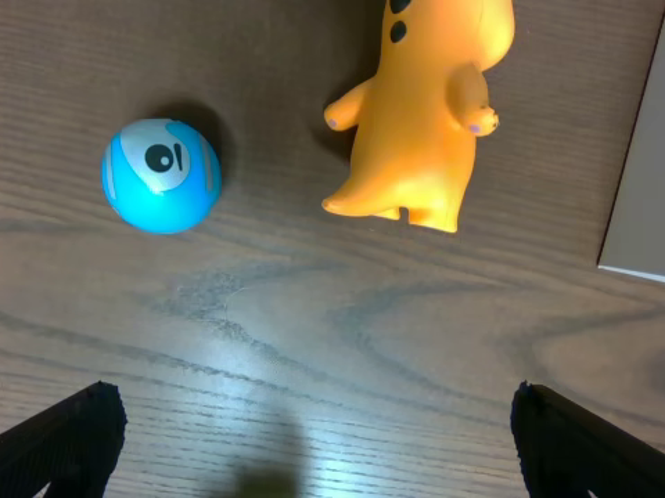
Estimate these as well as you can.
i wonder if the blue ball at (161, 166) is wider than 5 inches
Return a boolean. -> False
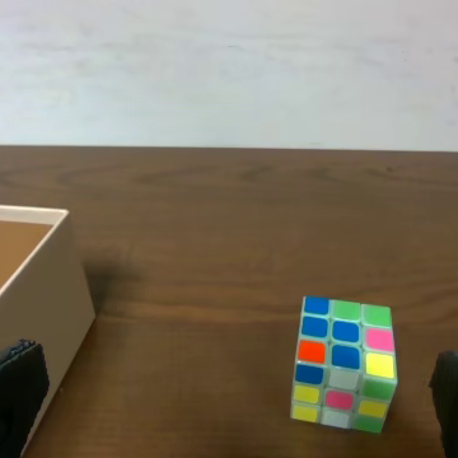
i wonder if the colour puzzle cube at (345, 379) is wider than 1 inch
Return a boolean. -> True
